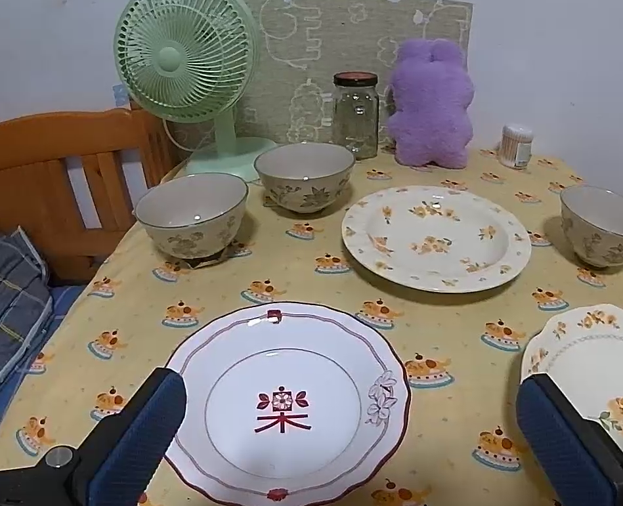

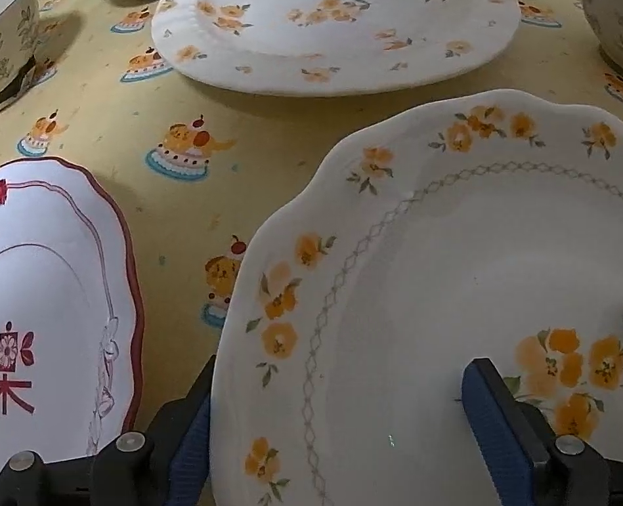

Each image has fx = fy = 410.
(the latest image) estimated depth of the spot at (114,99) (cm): 21
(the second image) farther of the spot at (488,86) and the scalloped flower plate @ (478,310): spot at (488,86)
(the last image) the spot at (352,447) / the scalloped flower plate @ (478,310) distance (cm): 6
